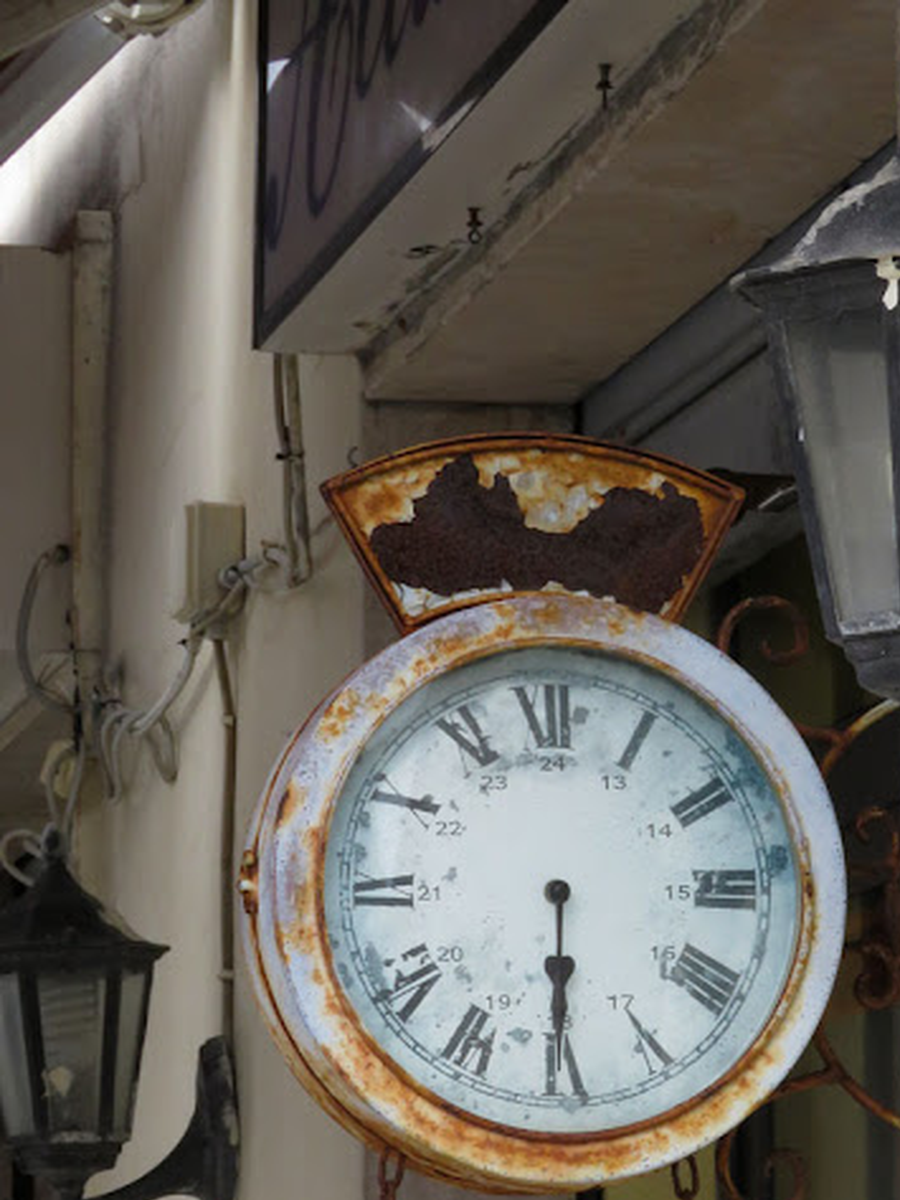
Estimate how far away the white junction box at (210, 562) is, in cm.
986.1
